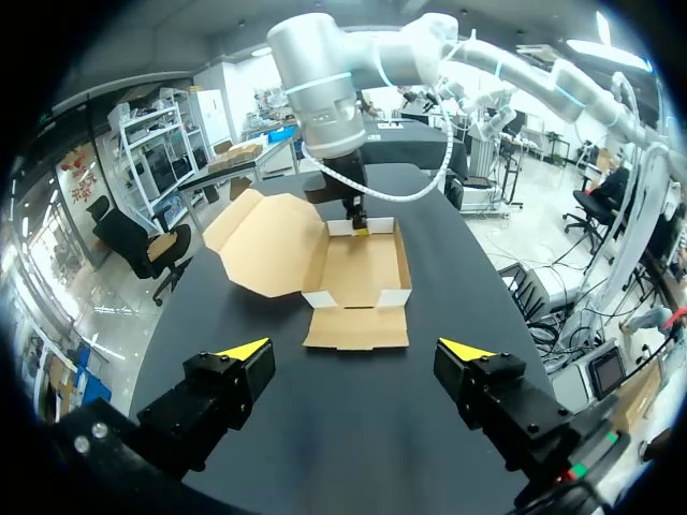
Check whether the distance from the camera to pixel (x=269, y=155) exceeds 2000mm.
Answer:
no
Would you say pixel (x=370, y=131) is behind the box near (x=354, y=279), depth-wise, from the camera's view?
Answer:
yes
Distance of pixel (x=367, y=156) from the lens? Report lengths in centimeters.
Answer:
121.4cm
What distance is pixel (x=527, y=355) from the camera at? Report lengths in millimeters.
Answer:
236mm
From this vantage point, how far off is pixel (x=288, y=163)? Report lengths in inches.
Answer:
128.2in
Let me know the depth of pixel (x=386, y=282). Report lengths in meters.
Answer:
0.375m
